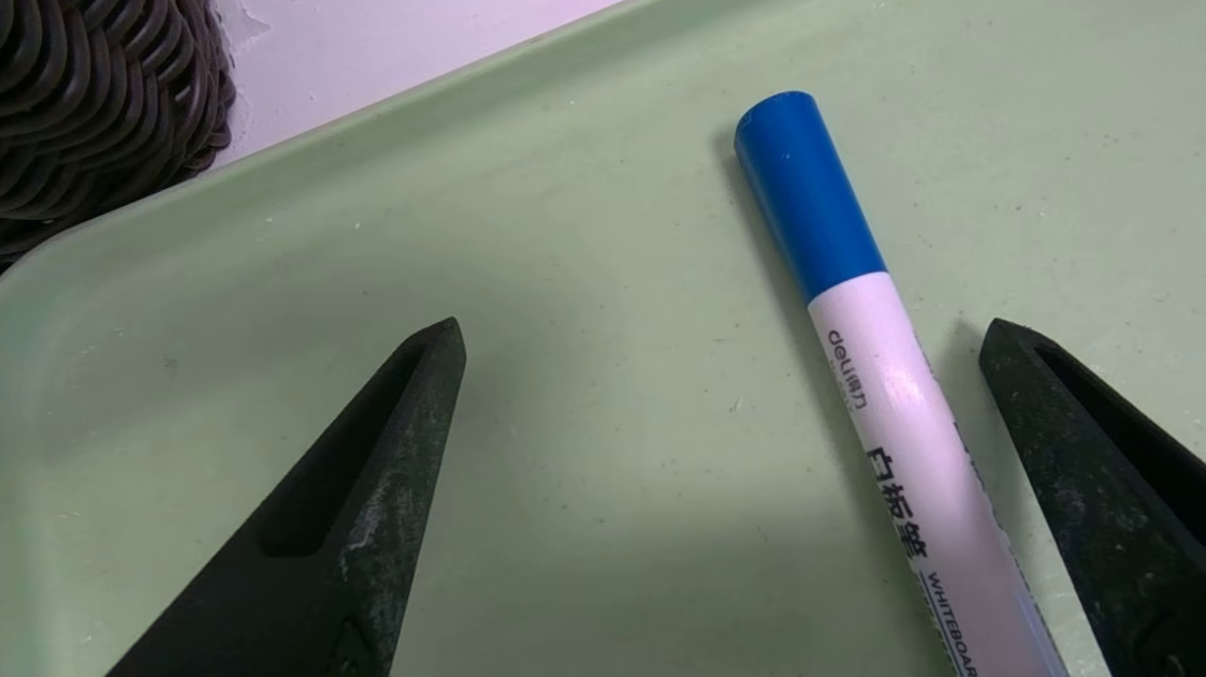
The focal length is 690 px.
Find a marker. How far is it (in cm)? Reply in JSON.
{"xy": [989, 623], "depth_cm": 10.2}
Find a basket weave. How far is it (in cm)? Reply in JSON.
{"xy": [105, 87], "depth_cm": 11.6}
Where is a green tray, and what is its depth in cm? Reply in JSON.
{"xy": [1093, 124], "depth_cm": 13.2}
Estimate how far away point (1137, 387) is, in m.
0.121
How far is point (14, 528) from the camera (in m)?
0.137
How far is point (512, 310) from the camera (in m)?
0.136
